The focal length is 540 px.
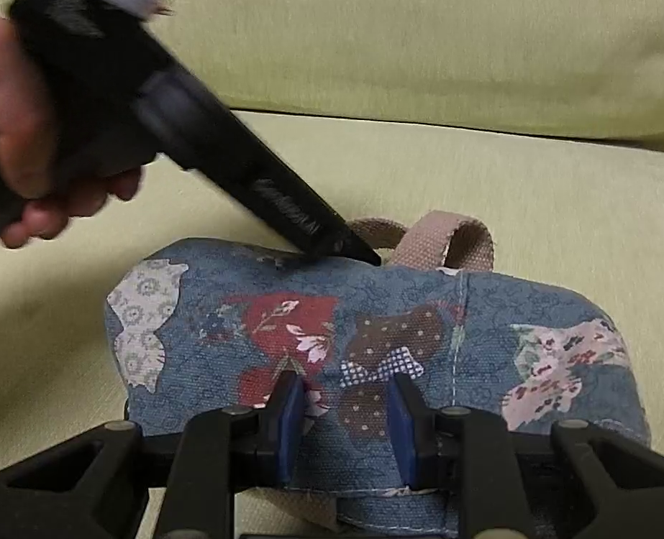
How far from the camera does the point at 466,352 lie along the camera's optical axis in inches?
5.61

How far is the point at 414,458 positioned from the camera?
0.094 metres

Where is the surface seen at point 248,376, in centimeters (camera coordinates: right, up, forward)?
(-2.3, -2.9, 14.4)

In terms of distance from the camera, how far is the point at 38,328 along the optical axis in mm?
256

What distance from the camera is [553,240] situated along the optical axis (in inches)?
11.79

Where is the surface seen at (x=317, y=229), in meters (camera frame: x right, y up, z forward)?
(-0.005, 0.013, 0.173)

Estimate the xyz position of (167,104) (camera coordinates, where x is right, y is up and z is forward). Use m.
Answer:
(-0.047, 0.046, 0.141)

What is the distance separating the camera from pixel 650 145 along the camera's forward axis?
1.356ft

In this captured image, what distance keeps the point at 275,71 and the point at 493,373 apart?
434mm

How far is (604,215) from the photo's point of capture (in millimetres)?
319

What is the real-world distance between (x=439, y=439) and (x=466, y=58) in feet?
1.276

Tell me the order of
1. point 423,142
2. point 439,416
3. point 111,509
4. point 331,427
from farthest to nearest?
point 423,142 → point 331,427 → point 439,416 → point 111,509

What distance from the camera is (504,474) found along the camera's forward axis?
0.073 meters

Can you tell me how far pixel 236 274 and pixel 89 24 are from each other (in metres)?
0.089

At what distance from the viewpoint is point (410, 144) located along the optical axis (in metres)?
0.412

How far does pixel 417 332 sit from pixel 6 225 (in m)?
0.155

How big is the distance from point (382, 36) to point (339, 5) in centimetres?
4.9

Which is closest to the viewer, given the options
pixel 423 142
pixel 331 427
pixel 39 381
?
pixel 331 427

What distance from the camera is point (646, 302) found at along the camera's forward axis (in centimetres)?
25.0

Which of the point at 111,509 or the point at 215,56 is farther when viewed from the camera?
the point at 215,56

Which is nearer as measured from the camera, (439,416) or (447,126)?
(439,416)

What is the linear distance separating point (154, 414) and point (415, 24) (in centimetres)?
38.6

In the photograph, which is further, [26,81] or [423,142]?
[423,142]
